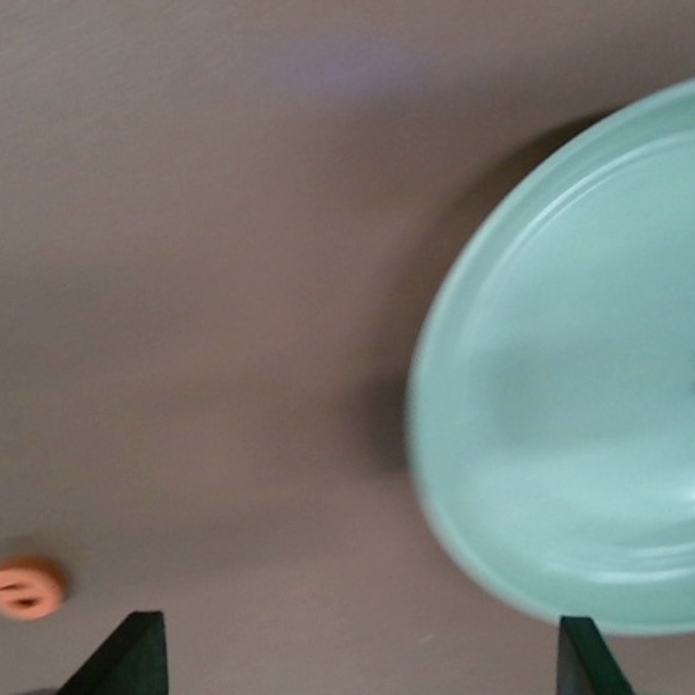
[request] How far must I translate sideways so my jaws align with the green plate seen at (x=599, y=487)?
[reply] right: 82 mm
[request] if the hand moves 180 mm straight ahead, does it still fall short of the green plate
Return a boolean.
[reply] false
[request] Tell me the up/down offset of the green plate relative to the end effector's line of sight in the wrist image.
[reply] up: 12 mm
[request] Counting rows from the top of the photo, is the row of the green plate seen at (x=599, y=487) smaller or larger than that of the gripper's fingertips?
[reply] smaller
